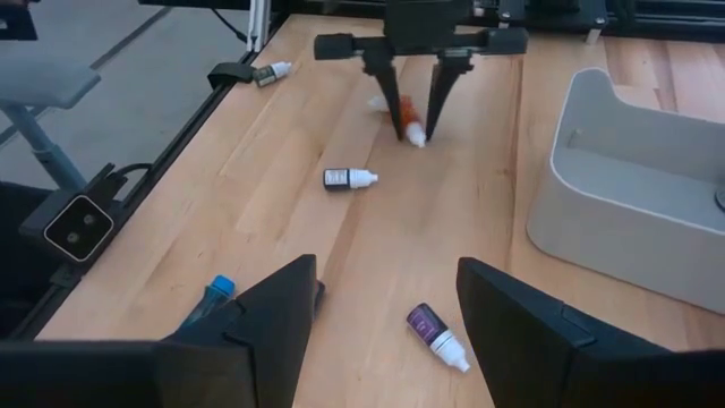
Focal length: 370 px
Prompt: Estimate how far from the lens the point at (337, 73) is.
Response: 0.454 m

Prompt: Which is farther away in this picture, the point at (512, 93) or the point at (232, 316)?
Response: The point at (512, 93)

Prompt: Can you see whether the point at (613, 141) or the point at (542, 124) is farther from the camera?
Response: The point at (542, 124)

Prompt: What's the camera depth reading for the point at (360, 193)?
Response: 0.336 m

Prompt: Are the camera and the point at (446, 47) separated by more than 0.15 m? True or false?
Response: True

